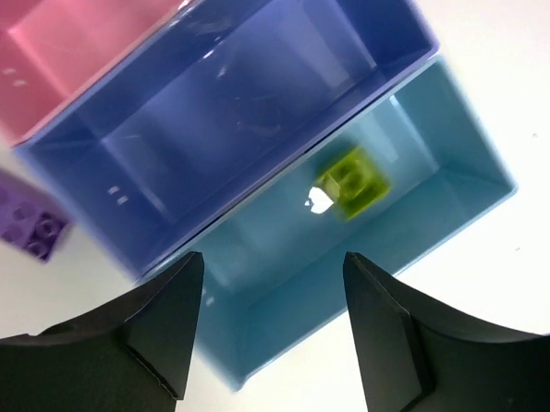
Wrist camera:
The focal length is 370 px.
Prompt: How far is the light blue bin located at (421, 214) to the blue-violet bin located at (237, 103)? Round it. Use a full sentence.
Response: distance from the light blue bin located at (421, 214) to the blue-violet bin located at (237, 103) is roughly 12 cm

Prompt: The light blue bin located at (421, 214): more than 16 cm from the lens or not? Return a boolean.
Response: True

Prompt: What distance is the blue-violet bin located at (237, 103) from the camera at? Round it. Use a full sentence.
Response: The depth of the blue-violet bin located at (237, 103) is 22 cm.

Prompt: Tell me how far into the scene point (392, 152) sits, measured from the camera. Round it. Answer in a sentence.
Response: The distance from the camera to point (392, 152) comes out to 23 cm.

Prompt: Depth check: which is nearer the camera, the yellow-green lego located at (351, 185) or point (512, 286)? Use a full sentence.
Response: From the camera's viewpoint, the closer of the yellow-green lego located at (351, 185) and point (512, 286) is the yellow-green lego located at (351, 185).

